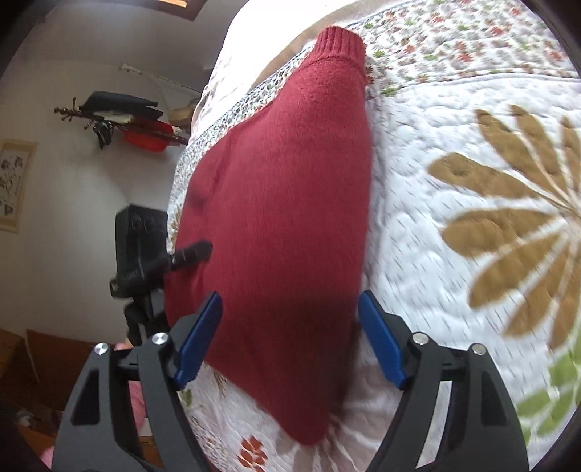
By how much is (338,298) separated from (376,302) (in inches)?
0.80

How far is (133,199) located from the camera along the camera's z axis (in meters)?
1.65

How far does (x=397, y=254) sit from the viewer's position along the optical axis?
0.10 metres

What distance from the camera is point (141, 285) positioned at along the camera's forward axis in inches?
7.08

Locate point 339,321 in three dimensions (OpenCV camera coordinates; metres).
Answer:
(0.025, 0.043, 0.111)

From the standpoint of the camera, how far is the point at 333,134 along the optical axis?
0.12 metres

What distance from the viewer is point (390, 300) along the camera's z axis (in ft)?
0.34

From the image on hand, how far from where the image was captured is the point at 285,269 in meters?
0.11

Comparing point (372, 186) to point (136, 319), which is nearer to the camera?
point (372, 186)

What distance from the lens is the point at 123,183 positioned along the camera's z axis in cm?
155.7

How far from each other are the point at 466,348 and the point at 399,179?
0.306 ft

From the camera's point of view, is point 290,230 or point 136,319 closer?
point 290,230

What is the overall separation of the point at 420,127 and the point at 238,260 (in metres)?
0.14

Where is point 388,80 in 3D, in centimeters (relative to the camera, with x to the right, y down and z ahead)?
(7.2, -11.7, 12.2)

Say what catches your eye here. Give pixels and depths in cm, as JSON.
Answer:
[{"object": "quilted bed cover", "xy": [454, 254], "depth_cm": 8.2}]

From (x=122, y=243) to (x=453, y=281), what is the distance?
25.7cm

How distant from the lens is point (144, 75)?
1468 mm

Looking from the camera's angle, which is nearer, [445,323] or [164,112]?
[445,323]
